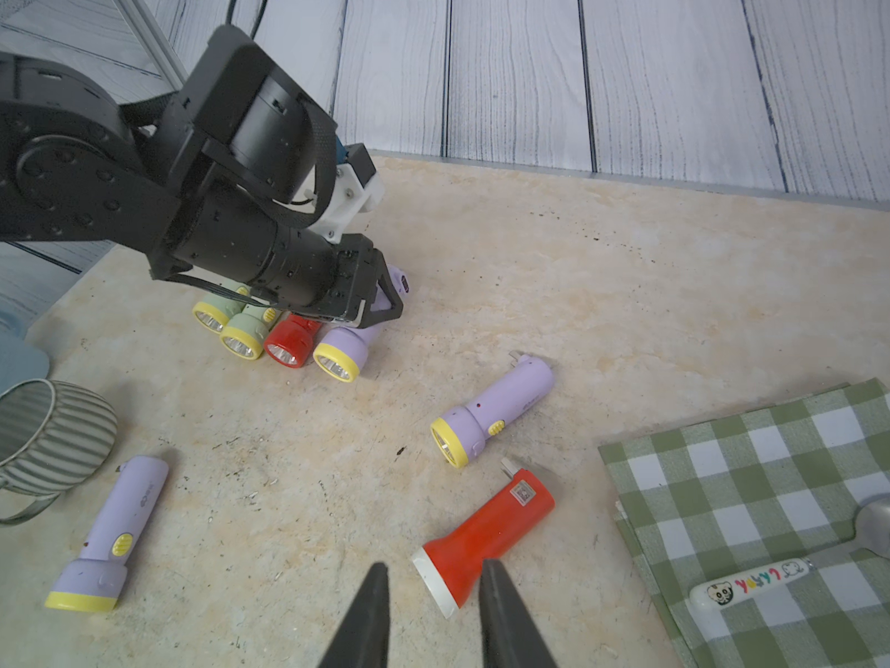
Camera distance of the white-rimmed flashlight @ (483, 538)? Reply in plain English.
The white-rimmed flashlight @ (483, 538) sits about 27.6 centimetres away.

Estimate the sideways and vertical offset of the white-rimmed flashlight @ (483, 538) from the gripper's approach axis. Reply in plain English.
To center the white-rimmed flashlight @ (483, 538) on the tool axis, the gripper moves 3.1 centimetres right and 14.7 centimetres down.

